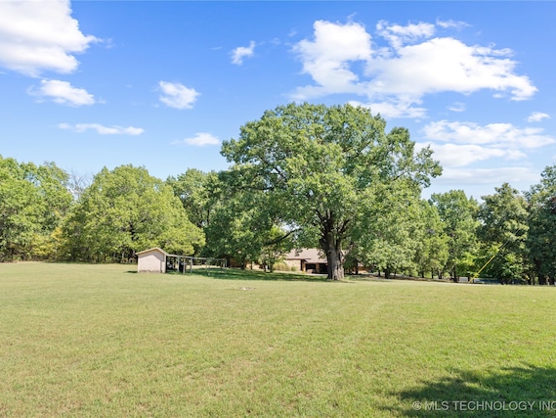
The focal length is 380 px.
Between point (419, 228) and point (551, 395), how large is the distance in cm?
2977

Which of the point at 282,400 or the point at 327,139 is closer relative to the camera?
the point at 282,400

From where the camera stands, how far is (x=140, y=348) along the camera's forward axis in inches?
281

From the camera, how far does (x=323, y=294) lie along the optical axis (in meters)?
15.4

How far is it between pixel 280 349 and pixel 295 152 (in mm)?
21791

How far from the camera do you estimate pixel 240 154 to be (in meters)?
29.2

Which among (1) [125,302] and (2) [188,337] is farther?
(1) [125,302]

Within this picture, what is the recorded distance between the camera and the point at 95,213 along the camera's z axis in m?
46.4

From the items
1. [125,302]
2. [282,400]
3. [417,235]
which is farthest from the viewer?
[417,235]

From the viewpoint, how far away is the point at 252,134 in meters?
28.2

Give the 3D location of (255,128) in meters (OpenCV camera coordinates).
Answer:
(-1.72, -6.14, 29.45)

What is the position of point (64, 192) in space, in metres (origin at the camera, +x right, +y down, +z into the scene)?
(-34.05, -2.66, 61.29)

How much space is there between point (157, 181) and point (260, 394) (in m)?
50.8

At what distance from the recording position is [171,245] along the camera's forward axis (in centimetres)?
4489

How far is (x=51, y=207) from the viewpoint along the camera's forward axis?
5945 centimetres

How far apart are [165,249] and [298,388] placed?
42602 mm

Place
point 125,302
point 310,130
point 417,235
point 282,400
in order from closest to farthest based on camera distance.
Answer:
point 282,400 → point 125,302 → point 310,130 → point 417,235

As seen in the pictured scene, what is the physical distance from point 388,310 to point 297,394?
6457 mm

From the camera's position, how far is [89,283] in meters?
19.9

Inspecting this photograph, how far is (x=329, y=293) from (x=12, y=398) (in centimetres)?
1218

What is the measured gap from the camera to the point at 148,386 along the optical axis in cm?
541

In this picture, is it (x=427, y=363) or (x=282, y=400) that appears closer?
(x=282, y=400)

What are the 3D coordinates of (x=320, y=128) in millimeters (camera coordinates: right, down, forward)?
(3180, -5934, 28479)
